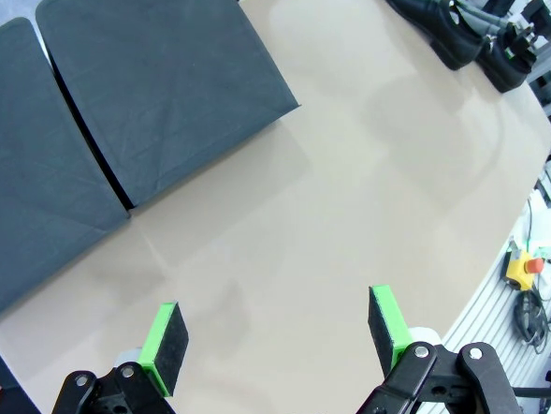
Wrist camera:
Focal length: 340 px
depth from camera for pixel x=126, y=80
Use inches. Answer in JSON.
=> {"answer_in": 11.7}
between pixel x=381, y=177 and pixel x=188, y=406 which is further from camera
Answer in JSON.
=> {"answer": "pixel x=381, y=177"}
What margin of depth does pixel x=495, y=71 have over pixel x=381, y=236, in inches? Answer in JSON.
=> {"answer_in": 6.4}
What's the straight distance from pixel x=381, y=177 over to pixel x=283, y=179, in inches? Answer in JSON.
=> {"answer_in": 5.8}
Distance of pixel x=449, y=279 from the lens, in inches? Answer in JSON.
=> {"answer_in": 18.5}
